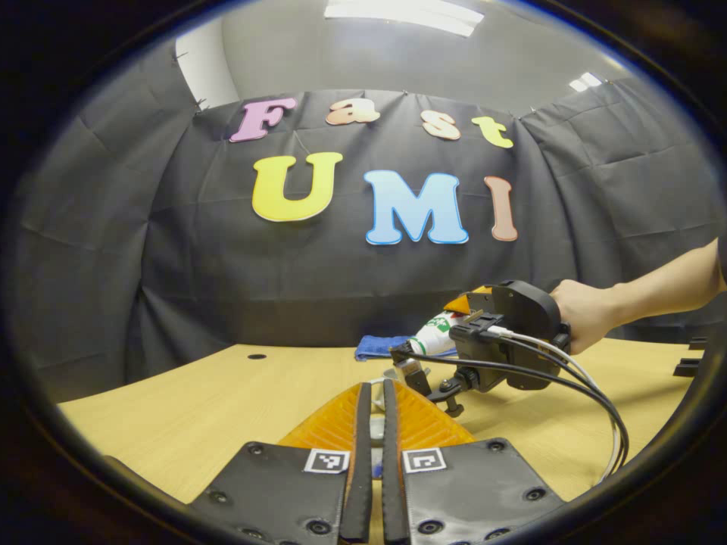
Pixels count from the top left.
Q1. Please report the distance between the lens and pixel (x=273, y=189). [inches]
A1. 32.6 in.

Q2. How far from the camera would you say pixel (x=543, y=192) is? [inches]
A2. 33.2 in.

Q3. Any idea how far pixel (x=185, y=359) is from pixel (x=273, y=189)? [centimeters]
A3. 85.6 cm.

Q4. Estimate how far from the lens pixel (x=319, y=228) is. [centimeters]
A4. 82.0 cm.

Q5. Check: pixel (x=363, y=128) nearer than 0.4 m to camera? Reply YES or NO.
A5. NO.

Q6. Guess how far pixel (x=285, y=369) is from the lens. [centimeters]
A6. 57.2 cm.

